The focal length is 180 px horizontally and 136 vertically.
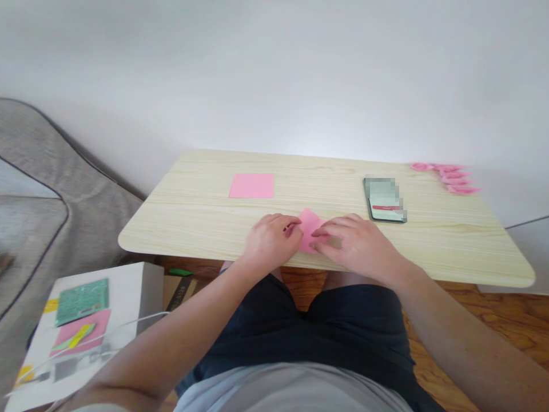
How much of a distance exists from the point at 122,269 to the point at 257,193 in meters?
0.561

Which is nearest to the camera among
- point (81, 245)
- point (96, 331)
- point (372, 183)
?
point (372, 183)

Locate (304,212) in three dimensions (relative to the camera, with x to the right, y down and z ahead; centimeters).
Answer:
(6.3, 1.9, 37.2)

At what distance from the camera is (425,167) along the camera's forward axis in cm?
47.9

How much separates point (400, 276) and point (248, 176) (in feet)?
1.299

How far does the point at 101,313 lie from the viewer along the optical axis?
52.7cm

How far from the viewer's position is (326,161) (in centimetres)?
51.2

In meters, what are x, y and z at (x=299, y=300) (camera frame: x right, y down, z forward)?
(0.120, 0.586, 0.834)

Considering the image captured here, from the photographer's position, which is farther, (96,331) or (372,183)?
(96,331)

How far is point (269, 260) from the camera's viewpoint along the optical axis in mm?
274

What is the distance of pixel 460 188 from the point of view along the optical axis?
424 mm

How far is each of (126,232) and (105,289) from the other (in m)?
0.369

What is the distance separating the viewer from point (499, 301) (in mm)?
892

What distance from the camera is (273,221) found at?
29.6 centimetres

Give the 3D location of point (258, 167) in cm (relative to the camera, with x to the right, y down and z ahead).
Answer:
(-4.1, -13.7, 48.9)

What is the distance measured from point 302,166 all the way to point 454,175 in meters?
0.411

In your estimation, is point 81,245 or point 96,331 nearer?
point 96,331

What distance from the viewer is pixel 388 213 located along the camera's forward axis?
376 millimetres

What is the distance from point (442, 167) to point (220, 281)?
63.4 cm

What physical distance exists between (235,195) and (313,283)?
0.818 m

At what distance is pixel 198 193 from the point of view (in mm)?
436

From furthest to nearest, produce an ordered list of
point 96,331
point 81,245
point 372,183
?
1. point 81,245
2. point 96,331
3. point 372,183

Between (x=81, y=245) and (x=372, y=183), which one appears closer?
(x=372, y=183)
